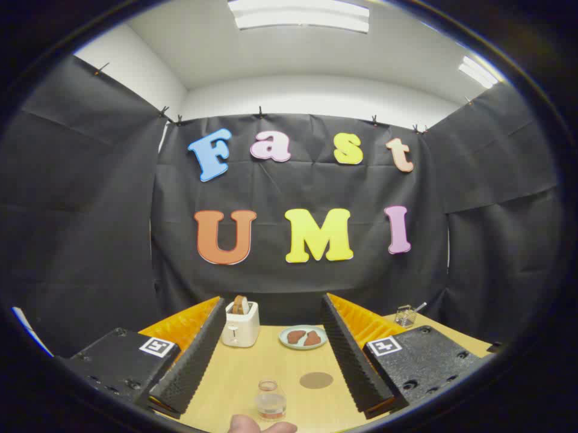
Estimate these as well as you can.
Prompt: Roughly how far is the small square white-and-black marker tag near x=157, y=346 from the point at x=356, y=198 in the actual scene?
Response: about 112.2cm

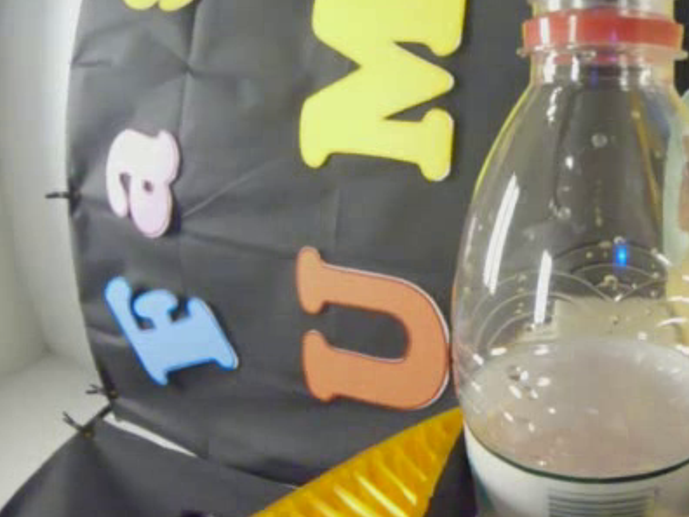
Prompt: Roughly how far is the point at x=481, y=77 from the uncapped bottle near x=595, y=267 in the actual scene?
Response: about 78.7cm

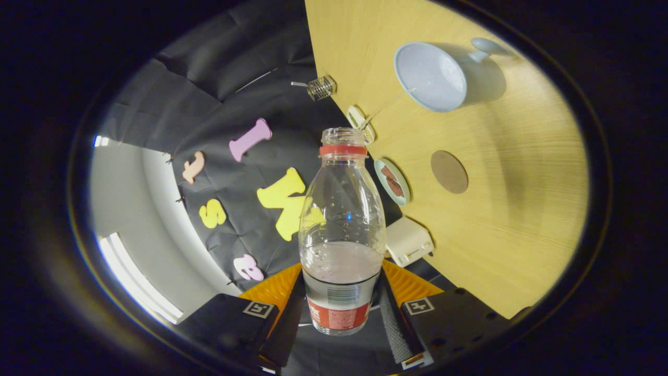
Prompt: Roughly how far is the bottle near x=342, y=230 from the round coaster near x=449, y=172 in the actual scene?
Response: about 33.0cm

